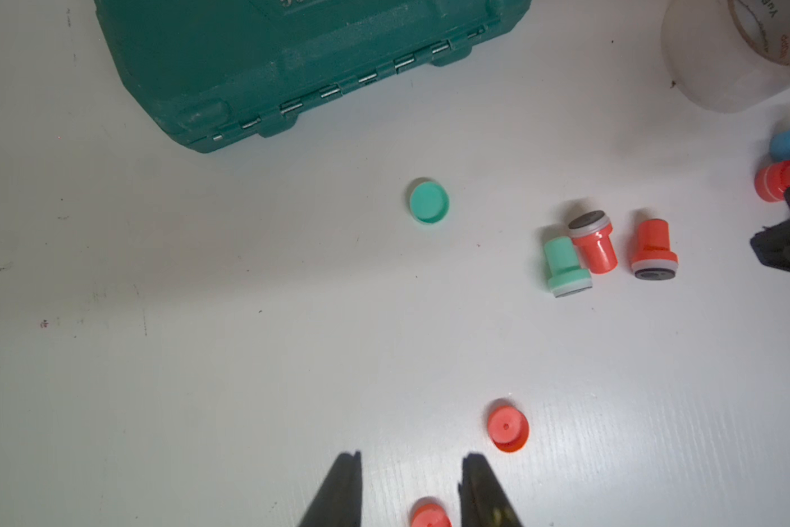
Q: Do you know how far the fingertips are from the tape roll near (x=775, y=7)?
A: about 15.2 inches
Q: how should the end effector move to reach the small red cap near (x=430, y=524), relative to itself
A: right by 0.5 inches / down by 6.2 inches / forward by 3.1 inches
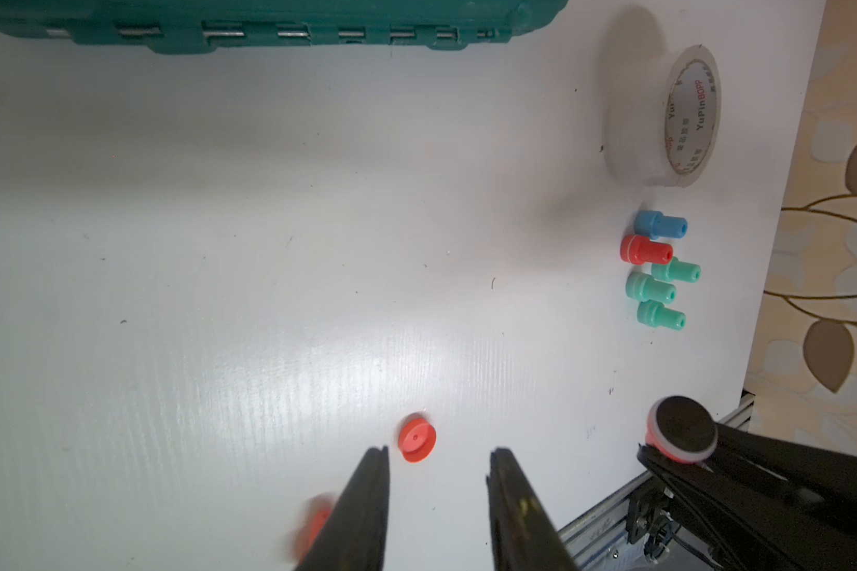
Q: Do you know how far the fingertips are from the red cap near (x=640, y=252)?
A: about 11.7 inches
Q: how should the end effector move to reach the green tool case near (x=177, y=5), relative to itself
A: left by 3.3 inches / up by 4.3 inches / forward by 2.9 inches
